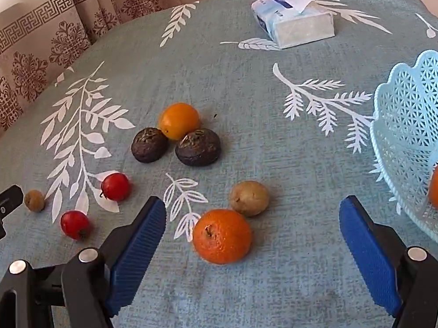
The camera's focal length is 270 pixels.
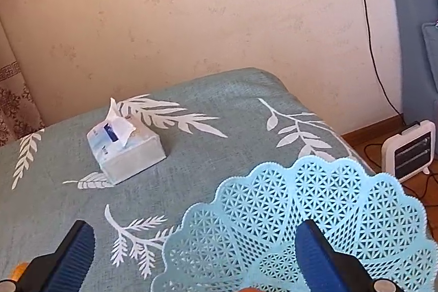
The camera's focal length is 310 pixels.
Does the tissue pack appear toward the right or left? Left
